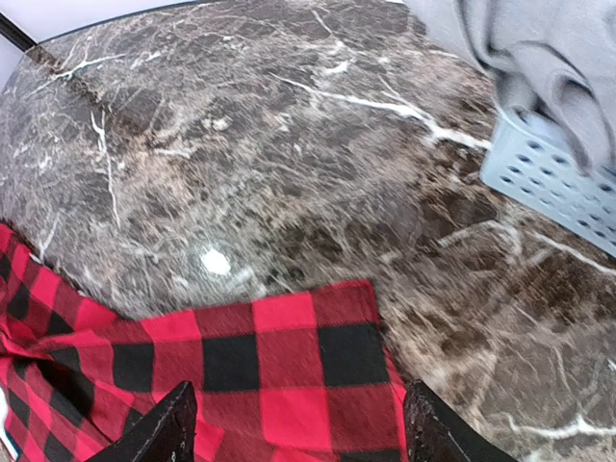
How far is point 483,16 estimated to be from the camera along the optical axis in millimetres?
95

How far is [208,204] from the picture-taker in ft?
0.791

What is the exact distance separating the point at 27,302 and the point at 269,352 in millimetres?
270

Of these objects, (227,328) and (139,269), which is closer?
(227,328)

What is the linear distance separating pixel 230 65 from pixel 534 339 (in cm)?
32.6

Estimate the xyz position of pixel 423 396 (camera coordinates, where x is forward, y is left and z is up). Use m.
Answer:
(0.080, -0.034, -0.046)

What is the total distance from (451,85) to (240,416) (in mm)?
279

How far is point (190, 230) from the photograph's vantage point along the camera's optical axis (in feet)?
0.786

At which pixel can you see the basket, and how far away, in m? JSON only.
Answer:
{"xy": [553, 182], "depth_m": 0.137}

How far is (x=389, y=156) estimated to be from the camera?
21.6 cm

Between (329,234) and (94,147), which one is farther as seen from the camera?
(94,147)

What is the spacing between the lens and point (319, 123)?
236 millimetres

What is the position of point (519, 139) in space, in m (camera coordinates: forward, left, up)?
(0.128, -0.104, 0.044)

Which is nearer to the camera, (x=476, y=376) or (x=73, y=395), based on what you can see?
(x=476, y=376)

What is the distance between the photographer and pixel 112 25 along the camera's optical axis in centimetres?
37.3

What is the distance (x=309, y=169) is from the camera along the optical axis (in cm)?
22.8

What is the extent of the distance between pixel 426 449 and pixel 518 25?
0.499 feet

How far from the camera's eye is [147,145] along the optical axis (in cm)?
27.5
